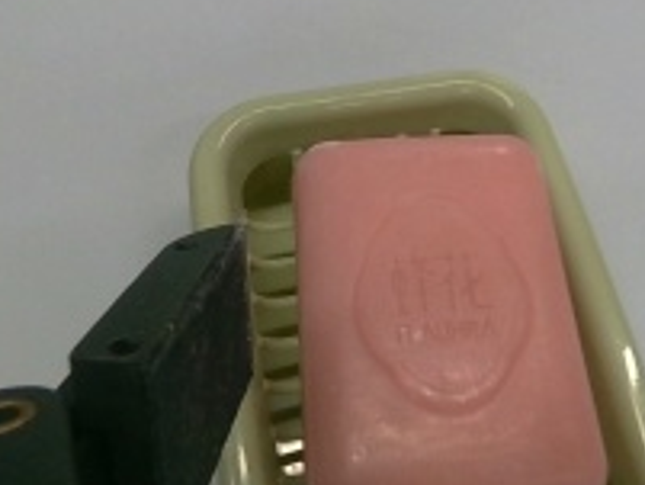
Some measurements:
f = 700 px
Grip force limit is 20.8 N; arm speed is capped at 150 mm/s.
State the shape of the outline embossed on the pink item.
Roughly oval
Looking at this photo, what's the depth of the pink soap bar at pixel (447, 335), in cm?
12.1 cm.
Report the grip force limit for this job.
20.8 N
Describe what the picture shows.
A pink bar of soap rests in a pale yellow-green slatted soap dish on a plain whitish surface, with a dark gripper finger at the left.
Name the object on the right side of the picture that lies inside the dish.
A pink bar of soap
